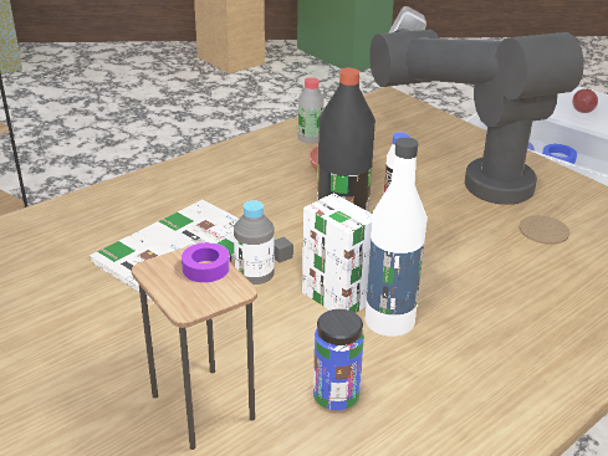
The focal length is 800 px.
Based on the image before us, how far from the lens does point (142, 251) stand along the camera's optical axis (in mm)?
1335

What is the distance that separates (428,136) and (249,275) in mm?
647

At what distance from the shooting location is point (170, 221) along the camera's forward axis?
1411 millimetres

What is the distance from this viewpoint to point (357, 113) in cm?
122.6

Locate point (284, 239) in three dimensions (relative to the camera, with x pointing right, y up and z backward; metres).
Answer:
(-0.033, -0.019, -1.344)

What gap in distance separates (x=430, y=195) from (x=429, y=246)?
17.5 cm

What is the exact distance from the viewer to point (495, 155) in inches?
58.47

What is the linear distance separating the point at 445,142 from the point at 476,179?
22.6 centimetres

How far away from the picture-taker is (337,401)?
1.040 m

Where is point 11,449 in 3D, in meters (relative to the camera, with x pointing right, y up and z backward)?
(-0.351, -0.267, -1.004)

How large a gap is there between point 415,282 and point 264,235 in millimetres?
250

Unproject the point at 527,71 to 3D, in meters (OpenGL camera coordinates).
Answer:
(0.368, 0.259, -1.303)

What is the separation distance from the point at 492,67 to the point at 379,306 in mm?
510

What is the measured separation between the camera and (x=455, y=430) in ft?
3.368

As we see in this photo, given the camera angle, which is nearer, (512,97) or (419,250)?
(419,250)

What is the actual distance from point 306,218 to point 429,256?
0.908 feet

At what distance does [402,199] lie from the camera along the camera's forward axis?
1073 millimetres

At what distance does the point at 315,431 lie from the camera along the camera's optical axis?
1026 mm

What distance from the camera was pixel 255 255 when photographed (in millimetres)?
1253
